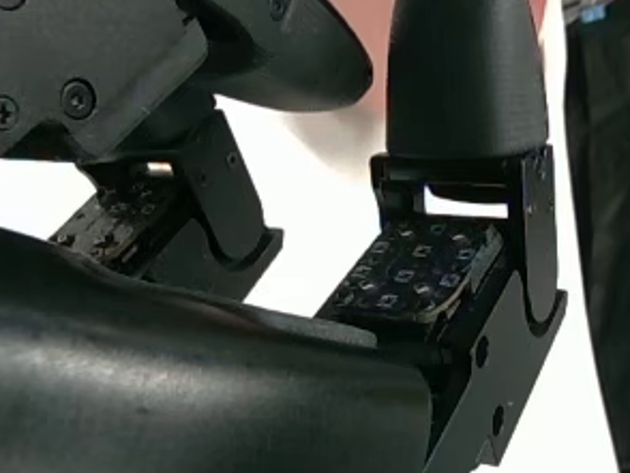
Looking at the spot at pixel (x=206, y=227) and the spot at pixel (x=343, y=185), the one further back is the spot at pixel (x=343, y=185).
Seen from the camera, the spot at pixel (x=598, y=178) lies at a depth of 40.4 inches.
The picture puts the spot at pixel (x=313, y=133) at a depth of 13.6 inches.
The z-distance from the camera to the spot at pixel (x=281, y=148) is 12.8 inches.
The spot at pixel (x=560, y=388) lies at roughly 20.0 inches from the camera.
